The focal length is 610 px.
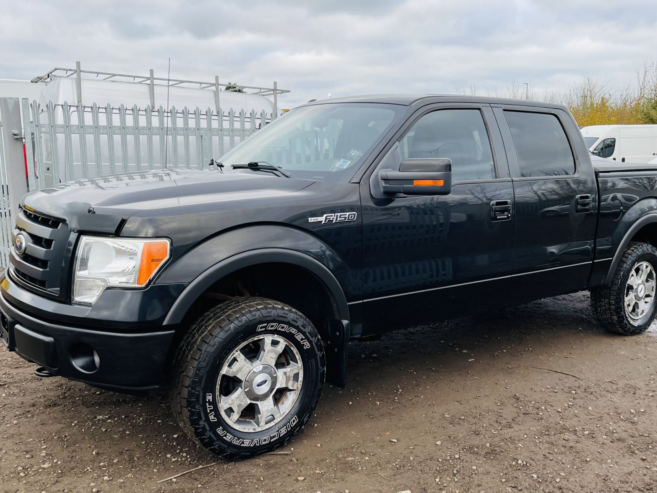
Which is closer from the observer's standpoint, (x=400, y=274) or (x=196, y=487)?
(x=196, y=487)

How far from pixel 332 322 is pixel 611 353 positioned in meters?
2.63

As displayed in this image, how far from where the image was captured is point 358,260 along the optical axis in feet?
11.2

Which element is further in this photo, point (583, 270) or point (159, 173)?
point (583, 270)

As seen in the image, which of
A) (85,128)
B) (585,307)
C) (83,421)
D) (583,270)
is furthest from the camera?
(85,128)

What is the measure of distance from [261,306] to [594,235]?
285 cm

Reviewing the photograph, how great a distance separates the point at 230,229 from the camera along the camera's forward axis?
301 centimetres

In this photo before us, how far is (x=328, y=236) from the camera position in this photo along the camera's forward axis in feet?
10.8

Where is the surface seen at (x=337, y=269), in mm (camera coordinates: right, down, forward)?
(49, 126, 3321)

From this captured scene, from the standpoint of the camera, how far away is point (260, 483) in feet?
9.67

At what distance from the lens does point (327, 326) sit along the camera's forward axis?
136 inches

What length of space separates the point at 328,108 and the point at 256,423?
217 cm

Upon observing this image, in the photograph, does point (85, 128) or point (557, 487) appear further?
point (85, 128)

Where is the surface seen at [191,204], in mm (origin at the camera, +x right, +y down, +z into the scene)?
(-664, -202, 2968)

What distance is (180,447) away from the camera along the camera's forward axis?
328 centimetres

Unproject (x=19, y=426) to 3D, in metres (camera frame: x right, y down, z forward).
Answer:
(-1.74, 1.01, 3.51)

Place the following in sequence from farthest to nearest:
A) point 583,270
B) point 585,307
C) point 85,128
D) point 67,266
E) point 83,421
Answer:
point 85,128 > point 585,307 > point 583,270 > point 83,421 > point 67,266

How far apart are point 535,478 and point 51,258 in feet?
8.44

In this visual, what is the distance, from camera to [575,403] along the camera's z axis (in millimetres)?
3837

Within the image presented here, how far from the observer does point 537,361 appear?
4.60 meters

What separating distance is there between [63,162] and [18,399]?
426 centimetres

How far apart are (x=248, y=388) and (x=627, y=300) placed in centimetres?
355

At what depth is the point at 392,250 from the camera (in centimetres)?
351
